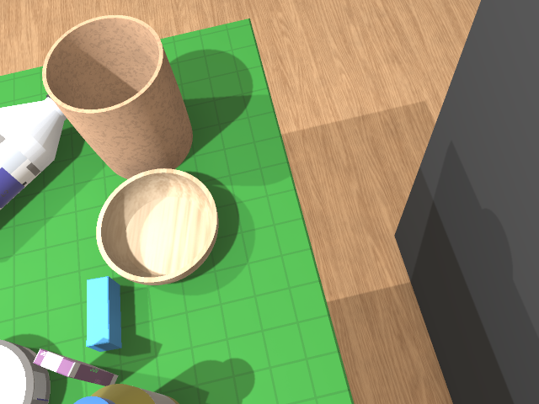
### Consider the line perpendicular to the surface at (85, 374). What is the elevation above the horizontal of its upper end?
About 0 degrees

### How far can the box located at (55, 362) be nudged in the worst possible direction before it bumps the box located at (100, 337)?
About 1.2 centimeters

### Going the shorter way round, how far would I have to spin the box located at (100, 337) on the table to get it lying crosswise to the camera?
About 81 degrees

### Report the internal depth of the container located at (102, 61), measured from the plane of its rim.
About 11.4 centimeters

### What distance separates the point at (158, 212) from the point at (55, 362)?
About 17.0 centimeters

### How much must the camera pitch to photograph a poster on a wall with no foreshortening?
About 65 degrees

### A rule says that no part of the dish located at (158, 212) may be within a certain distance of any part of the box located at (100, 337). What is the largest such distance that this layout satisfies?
About 0.6 centimeters

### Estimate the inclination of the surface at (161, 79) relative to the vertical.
About 0 degrees

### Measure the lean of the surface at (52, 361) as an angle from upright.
About 90 degrees

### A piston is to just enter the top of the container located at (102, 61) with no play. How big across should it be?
About 9.2 centimeters

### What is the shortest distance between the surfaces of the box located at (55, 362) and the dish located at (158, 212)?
About 7.2 centimeters

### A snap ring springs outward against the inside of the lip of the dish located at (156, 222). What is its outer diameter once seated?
About 9.8 centimeters

